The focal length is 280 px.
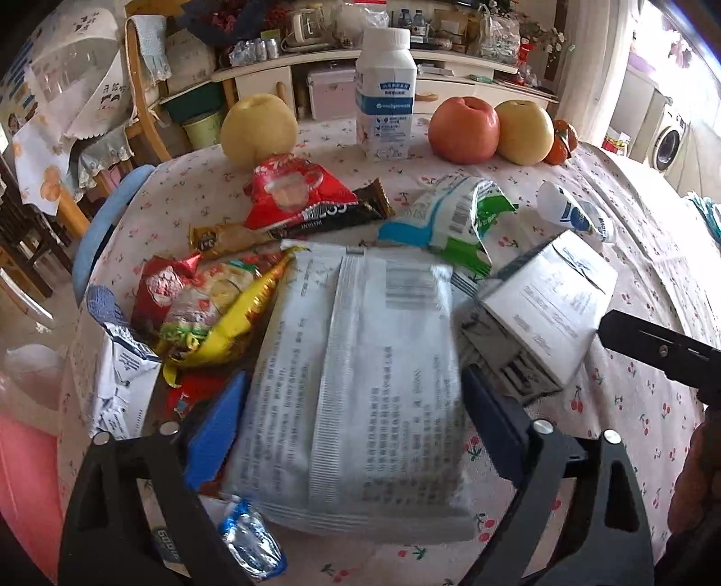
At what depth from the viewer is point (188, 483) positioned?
0.05m

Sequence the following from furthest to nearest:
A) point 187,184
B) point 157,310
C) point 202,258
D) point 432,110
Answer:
point 432,110 > point 187,184 > point 202,258 > point 157,310

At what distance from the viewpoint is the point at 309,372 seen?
0.341 ft

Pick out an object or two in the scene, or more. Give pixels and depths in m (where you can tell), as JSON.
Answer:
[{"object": "carton", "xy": [541, 316], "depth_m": 0.111}, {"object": "large white printed bag", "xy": [361, 361], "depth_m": 0.107}, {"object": "cherry-print tablecloth", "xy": [631, 406]}, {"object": "pink bin", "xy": [27, 473]}, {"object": "yellow-red snack wrapper", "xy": [212, 307], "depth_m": 0.124}, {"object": "crumpled white pack", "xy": [117, 379]}]

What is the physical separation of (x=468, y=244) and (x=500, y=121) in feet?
0.63

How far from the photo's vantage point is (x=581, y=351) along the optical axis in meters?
0.10

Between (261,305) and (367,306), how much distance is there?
0.171ft

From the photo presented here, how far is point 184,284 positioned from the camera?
0.501ft

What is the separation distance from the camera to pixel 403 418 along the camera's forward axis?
0.09 meters

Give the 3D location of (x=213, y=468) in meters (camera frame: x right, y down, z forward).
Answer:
(-0.046, 0.056, 0.067)

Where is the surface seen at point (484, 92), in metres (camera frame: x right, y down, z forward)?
(0.643, -1.014, 1.006)

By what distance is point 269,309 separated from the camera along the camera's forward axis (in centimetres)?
13.3

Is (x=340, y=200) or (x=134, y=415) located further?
(x=340, y=200)

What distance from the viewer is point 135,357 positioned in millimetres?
100

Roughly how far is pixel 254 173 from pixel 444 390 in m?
0.21

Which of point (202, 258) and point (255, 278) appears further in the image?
point (202, 258)

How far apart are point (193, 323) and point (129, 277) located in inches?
5.98

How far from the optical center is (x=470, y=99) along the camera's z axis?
21.2 cm
